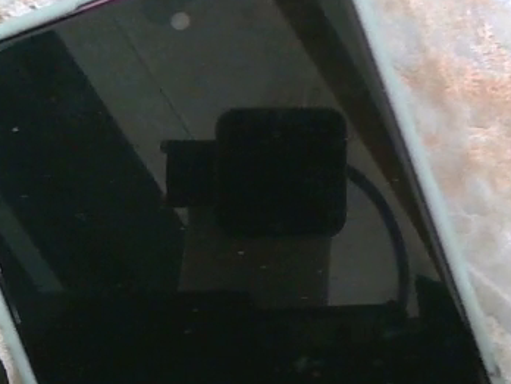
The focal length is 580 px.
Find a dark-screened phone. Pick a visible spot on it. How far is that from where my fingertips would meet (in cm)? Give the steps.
Where the fingertips would meet: pixel (284, 382), depth ~ 9.6 cm
Dark-screened phone: pixel (248, 314), depth ~ 10.0 cm
Ahead = object depth - fingertip depth = 10.0 - 9.6 = 0.4 cm
Right of the fingertips ~ -0.6 cm
Down from the fingertips ~ -1.0 cm
Distance = sqrt(ahead**2 + right**2 + down**2) = sqrt(0.4**2 + (-0.6)**2 + (-1.0)**2) = 1.2 cm
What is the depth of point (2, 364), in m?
0.10
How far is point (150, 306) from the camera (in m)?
0.10
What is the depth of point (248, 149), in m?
0.10
